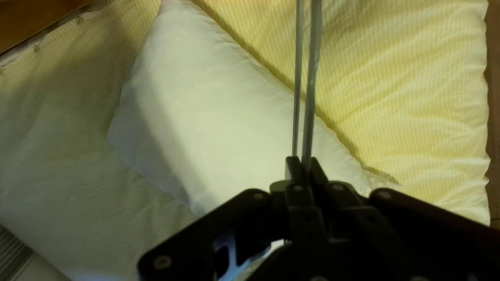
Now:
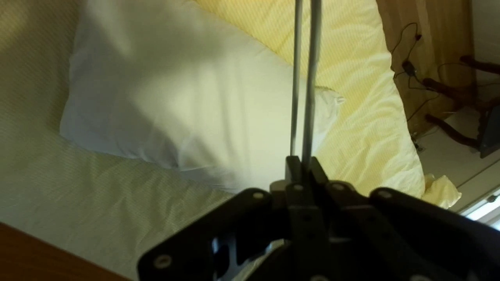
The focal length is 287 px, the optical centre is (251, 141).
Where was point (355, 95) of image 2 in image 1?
[422, 194]
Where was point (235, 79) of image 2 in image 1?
[269, 151]
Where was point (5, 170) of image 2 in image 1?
[62, 153]
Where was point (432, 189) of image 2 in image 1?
out of view
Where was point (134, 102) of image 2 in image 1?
[161, 145]
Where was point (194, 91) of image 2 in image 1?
[220, 152]
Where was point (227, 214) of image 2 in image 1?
on the gripper
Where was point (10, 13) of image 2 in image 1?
[93, 33]
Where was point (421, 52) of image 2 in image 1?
out of view
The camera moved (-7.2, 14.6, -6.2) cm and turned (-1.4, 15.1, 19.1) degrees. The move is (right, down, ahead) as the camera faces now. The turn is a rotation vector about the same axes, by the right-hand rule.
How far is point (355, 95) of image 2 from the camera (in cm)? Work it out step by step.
Same point in image 1: (422, 194)
Lens distortion: small
With the camera's turn undone = (422, 194) rotated by (1.4, -15.1, -19.1) degrees = (338, 141)
Parallax in y = 141 − 95 = 46 px
Pixels from centre = 141 − 141 = 0 px
Depth = (focal length × move down − pixels from centre × move ahead) / parallax = (287 × 14.6 − 0 × (-6.2)) / 46 = (4190.2 − 0) / 46 = 4190.2 / 46 = 91.1 cm
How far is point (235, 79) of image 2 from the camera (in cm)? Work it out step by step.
Same point in image 1: (269, 151)
Lens distortion: small
With the camera's turn undone = (269, 151) rotated by (1.4, -15.1, -19.1) degrees = (195, 150)
Parallax in y = 150 − 79 = 71 px
Pixels from centre = 150 − 141 = 9 px
Depth = (focal length × move down − pixels from centre × move ahead) / parallax = (287 × 14.6 − 9 × (-6.2)) / 71 = (4190.2 − (-55.8)) / 71 = 4246 / 71 = 59.8 cm
